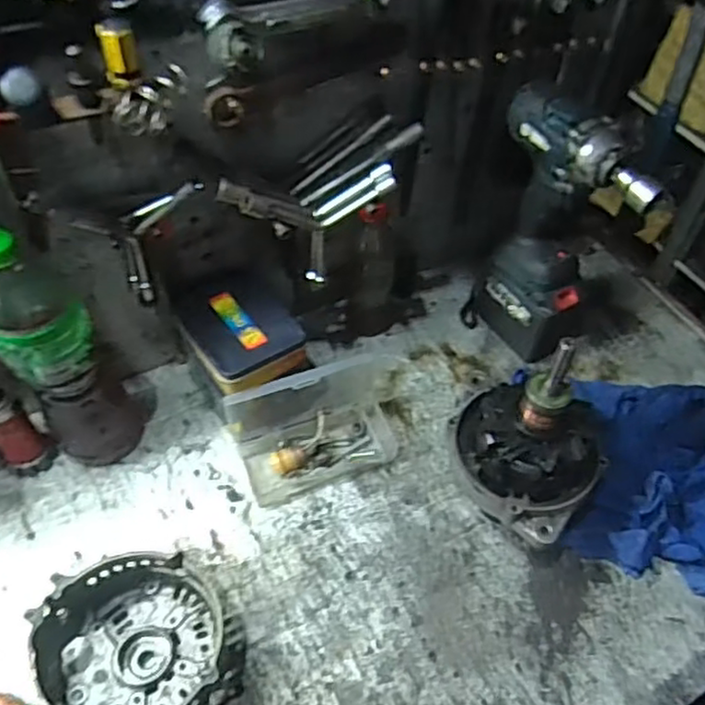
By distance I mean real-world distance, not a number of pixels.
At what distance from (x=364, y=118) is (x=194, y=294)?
245 millimetres

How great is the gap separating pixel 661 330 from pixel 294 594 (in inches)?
22.43

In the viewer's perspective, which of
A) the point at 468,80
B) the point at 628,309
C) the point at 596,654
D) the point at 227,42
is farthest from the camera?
the point at 628,309

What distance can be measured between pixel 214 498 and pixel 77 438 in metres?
0.14

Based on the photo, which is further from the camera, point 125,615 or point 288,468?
point 288,468

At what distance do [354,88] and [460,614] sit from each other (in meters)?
0.51

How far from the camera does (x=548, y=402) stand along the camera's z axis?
0.56 metres

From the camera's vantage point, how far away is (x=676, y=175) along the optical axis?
61.33 inches

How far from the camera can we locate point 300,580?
2.116 ft

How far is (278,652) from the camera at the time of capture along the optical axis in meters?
0.60

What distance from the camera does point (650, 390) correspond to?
72.7cm

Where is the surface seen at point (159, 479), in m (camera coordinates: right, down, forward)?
(-0.199, 0.133, 0.711)

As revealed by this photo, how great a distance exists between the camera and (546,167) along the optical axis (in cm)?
65.6

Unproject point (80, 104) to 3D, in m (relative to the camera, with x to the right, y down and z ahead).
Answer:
(-0.194, -0.177, 0.515)

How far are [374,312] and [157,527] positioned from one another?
33.1cm

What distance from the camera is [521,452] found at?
572mm

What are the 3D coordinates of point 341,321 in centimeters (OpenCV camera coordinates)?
(-1.2, -3.7, 85.5)

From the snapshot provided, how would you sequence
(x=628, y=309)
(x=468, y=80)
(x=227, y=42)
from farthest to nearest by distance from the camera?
1. (x=628, y=309)
2. (x=468, y=80)
3. (x=227, y=42)

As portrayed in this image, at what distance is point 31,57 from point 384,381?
45.2 cm

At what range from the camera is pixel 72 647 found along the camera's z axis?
60.2 centimetres

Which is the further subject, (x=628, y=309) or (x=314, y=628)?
(x=628, y=309)

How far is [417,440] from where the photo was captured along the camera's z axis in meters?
0.74

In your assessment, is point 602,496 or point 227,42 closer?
point 227,42
